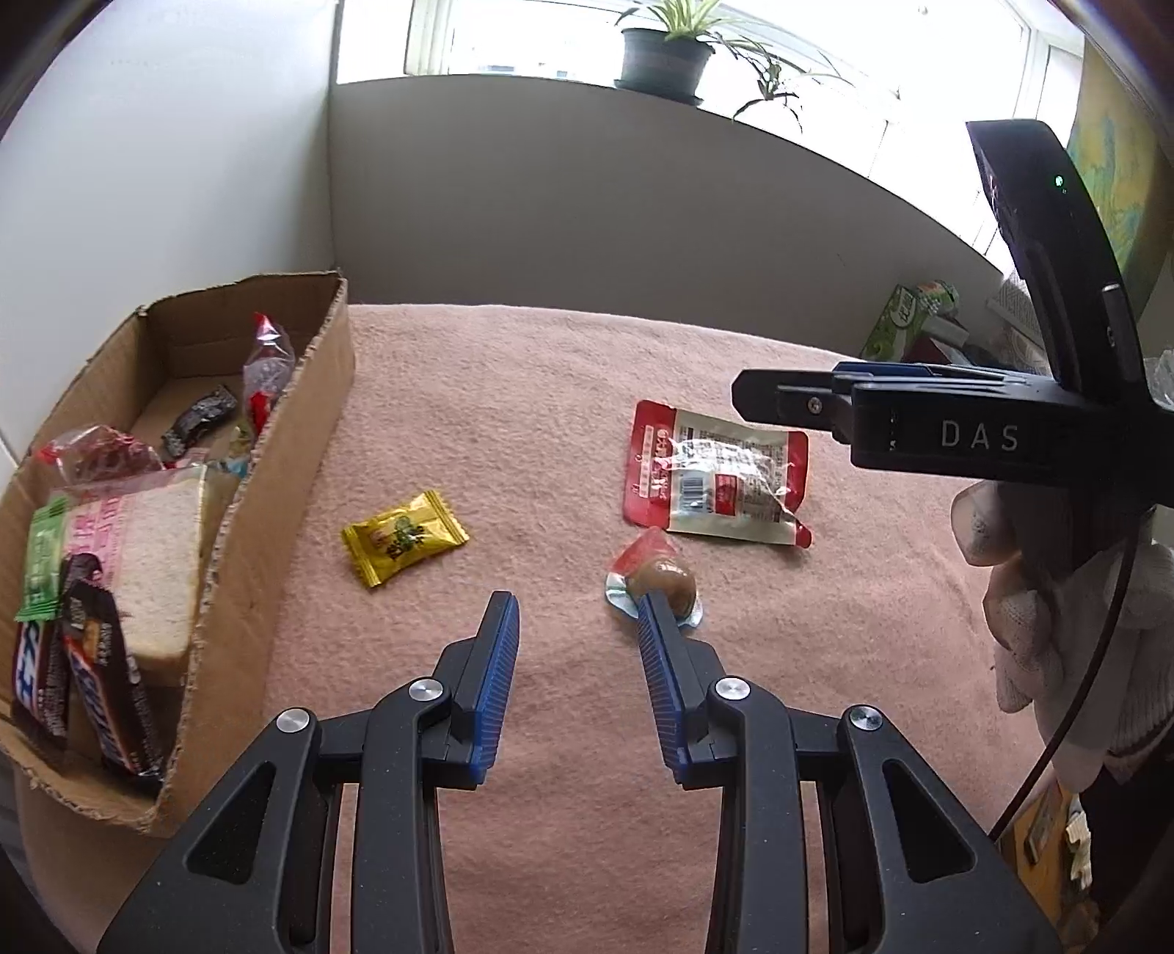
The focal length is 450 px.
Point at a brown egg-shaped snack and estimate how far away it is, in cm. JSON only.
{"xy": [666, 574], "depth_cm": 16.8}
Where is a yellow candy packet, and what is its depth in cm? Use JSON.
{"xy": [397, 538], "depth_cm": 16.6}
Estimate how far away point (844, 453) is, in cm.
26.8
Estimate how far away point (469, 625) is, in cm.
15.7
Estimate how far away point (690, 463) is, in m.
0.223
